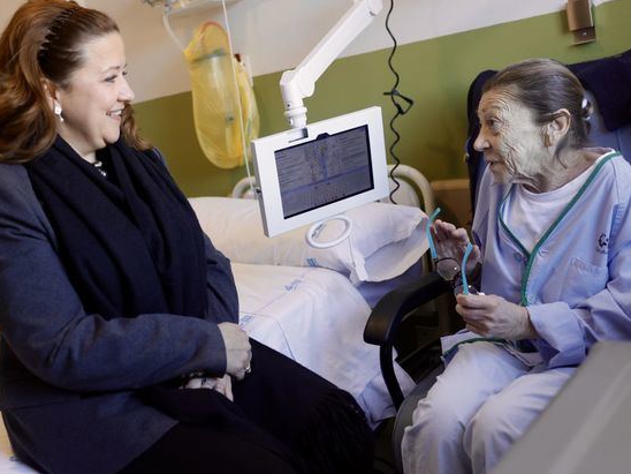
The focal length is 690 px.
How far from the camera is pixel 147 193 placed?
1.46 meters

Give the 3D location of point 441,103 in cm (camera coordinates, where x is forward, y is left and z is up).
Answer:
(213, -39, 41)

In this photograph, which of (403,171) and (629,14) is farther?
(403,171)

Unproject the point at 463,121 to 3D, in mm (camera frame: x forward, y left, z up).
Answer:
(2117, -449, 350)

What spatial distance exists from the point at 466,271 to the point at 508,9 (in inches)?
31.3

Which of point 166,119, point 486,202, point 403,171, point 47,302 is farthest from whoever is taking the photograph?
point 166,119

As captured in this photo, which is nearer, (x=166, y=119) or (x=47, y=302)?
(x=47, y=302)

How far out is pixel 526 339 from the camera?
4.70 feet

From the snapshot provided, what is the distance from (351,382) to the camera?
6.00 ft

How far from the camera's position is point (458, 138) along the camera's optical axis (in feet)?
7.04

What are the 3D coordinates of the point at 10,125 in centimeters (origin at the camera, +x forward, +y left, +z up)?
(132, 59, 22)

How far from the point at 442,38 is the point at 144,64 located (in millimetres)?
1467

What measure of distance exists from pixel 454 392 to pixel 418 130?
3.41 feet

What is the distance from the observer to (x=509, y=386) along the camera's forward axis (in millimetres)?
1351

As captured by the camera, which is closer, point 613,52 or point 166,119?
point 613,52

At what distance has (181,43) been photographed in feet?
9.13

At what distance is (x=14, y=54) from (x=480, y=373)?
1.13m

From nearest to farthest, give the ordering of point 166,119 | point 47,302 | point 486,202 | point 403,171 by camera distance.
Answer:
1. point 47,302
2. point 486,202
3. point 403,171
4. point 166,119

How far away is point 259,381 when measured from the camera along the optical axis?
4.91ft

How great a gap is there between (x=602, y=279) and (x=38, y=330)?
42.0 inches

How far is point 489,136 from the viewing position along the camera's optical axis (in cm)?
145

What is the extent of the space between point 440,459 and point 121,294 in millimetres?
695

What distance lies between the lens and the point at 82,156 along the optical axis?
4.81ft
